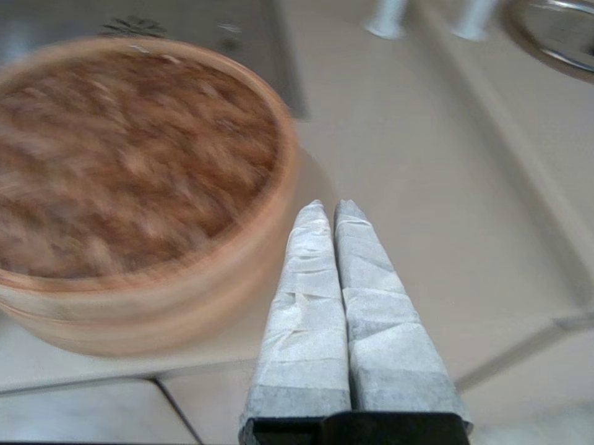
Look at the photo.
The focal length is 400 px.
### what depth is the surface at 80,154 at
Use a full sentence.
From where the picture was taken, the surface at 80,154 is about 29.0 centimeters away.

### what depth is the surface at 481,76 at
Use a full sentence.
From where the picture was taken, the surface at 481,76 is about 52.1 centimeters away.

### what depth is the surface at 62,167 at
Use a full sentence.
From where the picture was taken, the surface at 62,167 is about 28.3 centimeters away.

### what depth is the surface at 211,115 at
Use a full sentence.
From where the picture was taken, the surface at 211,115 is about 32.4 centimeters away.

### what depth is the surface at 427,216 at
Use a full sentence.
From where the picture was taken, the surface at 427,216 is about 41.9 centimeters away.

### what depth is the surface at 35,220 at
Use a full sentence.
From where the picture was taken, the surface at 35,220 is about 25.7 centimeters away.

